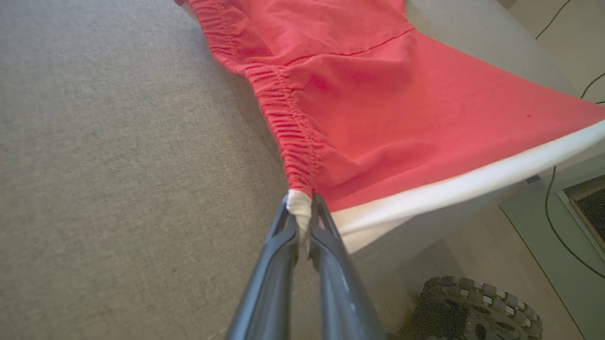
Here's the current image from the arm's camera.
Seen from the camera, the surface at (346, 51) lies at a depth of 20.3 centimetres.
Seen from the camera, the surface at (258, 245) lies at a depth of 13.8 centimetres.
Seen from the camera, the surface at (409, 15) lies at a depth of 27.7 centimetres.
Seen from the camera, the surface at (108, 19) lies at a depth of 15.6 centimetres.
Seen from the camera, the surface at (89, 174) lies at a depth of 11.7 centimetres.
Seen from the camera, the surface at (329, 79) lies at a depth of 17.0 centimetres.
